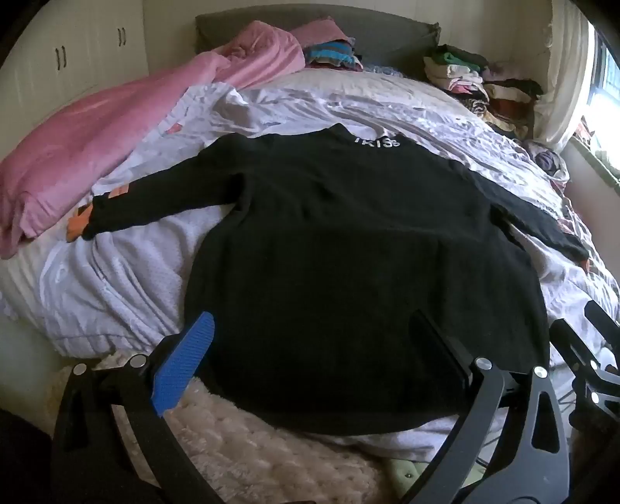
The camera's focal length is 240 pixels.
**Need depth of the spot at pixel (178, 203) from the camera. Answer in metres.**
0.276 metres

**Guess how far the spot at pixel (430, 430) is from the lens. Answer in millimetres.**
159 millimetres

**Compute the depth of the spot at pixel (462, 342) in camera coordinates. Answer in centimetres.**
17.5 centimetres

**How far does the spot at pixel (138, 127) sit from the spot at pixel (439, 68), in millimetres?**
1936 millimetres

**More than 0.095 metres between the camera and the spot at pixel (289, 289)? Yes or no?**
yes

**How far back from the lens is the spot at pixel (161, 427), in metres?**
0.040 metres

